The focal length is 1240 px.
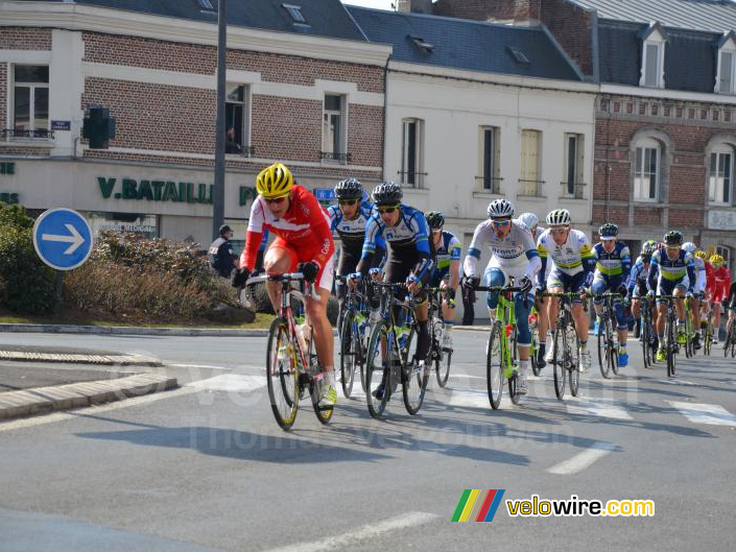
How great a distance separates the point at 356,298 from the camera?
35.6 ft

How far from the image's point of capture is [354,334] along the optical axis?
10736 mm

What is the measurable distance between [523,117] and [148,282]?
19.9 metres

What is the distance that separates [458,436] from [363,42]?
27751 millimetres

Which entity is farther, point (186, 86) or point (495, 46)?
point (495, 46)

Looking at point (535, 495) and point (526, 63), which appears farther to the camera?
point (526, 63)

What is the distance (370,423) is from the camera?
9758 mm

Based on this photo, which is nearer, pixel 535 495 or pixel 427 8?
pixel 535 495

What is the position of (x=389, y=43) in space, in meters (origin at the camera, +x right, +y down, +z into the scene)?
(0.68, -7.20, 38.37)

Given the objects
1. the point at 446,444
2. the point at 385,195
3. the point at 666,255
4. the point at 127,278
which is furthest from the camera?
the point at 127,278

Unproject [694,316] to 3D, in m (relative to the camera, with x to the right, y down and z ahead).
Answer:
(4.99, 0.62, 18.90)

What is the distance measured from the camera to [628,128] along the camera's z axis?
42336 millimetres

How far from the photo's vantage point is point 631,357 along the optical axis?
20.8 metres

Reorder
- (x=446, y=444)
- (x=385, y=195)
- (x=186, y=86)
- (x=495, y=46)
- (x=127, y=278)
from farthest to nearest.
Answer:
1. (x=495, y=46)
2. (x=186, y=86)
3. (x=127, y=278)
4. (x=385, y=195)
5. (x=446, y=444)

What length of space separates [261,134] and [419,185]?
19.7 ft

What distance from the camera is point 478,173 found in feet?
130

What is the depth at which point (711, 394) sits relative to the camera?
46.6 ft

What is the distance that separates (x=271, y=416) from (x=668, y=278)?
988 centimetres

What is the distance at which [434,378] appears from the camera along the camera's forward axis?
13.8m

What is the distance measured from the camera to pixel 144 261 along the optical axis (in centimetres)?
2414

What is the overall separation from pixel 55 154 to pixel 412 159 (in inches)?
456

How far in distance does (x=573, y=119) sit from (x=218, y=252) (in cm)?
2010

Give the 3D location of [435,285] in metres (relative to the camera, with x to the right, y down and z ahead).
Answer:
(0.77, 0.11, 14.15)
